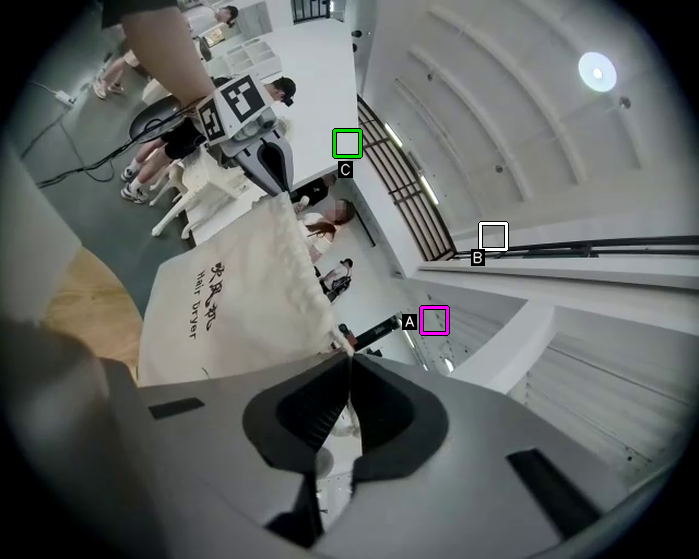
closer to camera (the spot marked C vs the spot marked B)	The spot marked C.
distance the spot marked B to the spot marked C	13.0 feet.
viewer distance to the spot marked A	10.7 feet.
